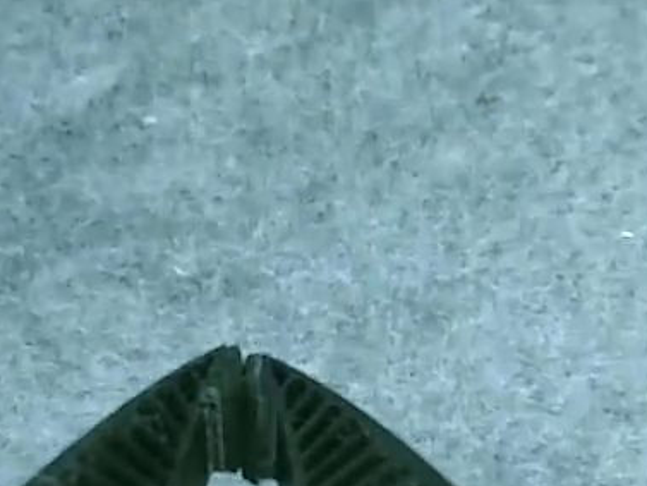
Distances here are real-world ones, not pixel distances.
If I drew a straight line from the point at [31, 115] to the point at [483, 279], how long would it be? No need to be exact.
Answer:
The direct distance between the point at [31, 115] and the point at [483, 279] works out to 9 cm.
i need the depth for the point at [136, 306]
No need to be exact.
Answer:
From the lens, the point at [136, 306] is about 15 cm away.
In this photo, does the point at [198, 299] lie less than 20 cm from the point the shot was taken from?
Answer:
Yes.
